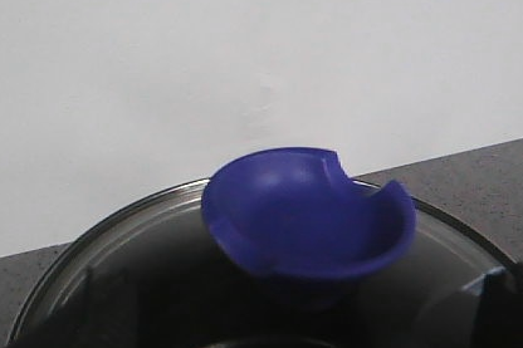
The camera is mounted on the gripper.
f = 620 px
Q: Quick check: fingertips to the blue bowl-shaped knob, along the approach axis, how far in centimetres?
A: 6.4
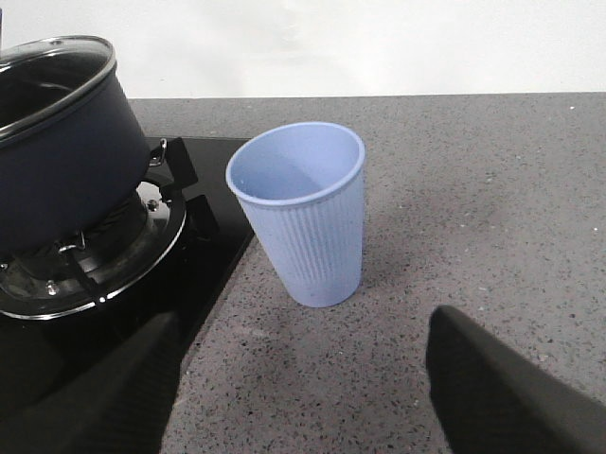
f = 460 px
Q: Quick check: fingertips to the light blue ribbed cup, along the approach axis, how far in centimetres?
A: 13.2
